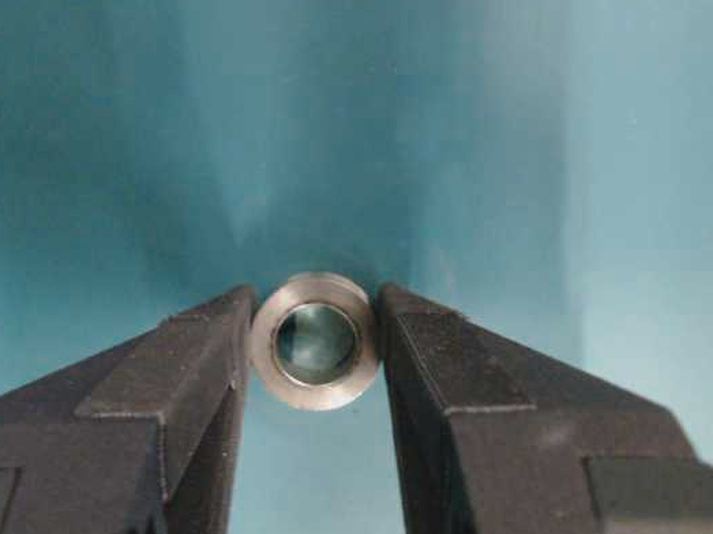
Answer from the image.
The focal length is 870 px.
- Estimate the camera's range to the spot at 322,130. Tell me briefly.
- Around 15.2 cm.
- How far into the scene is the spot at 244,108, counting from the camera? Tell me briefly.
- About 15.1 cm.
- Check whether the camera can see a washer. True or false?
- true
